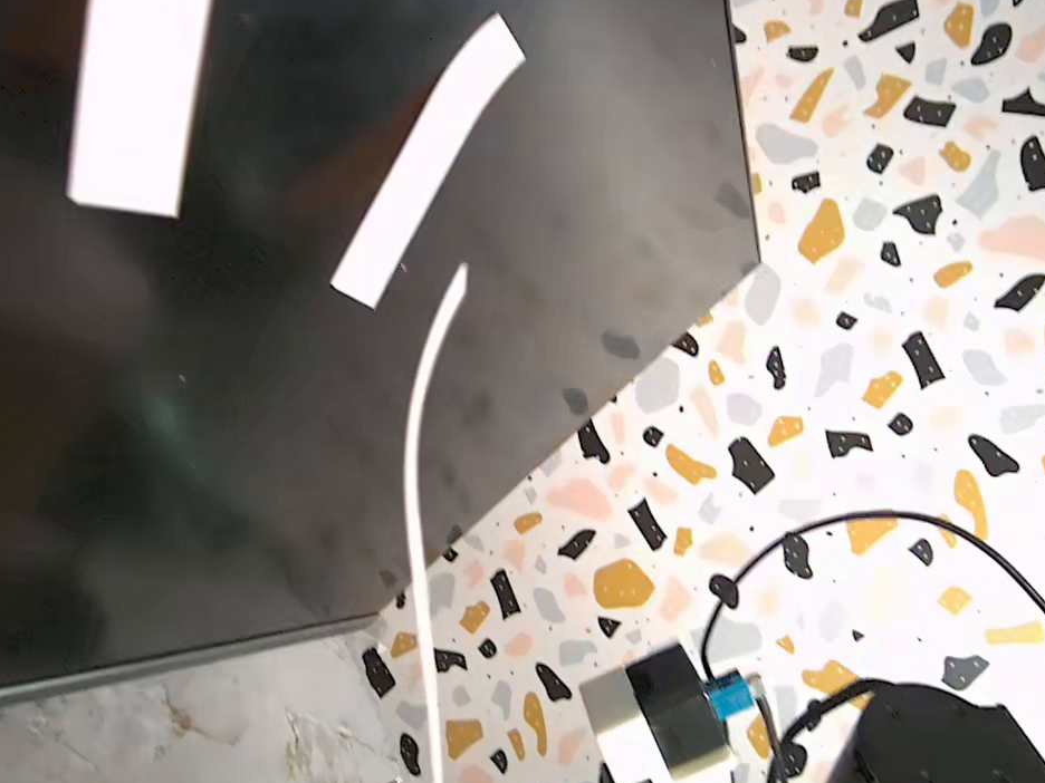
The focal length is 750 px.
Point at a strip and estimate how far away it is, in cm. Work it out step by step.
Position in the image: (489, 55)
Edge pixels: (346, 295), (506, 26)
Size in pixels = √((506 − 346)² + (295 − 26)²) = 313 px
Actual size ≈ 8.1 cm
Distance from the camera = focal length × actual size / size in pixels = 750 × 8.1 / 313 = 19.4 cm
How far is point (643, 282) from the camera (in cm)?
37.1
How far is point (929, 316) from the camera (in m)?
0.731
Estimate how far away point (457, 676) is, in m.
0.891
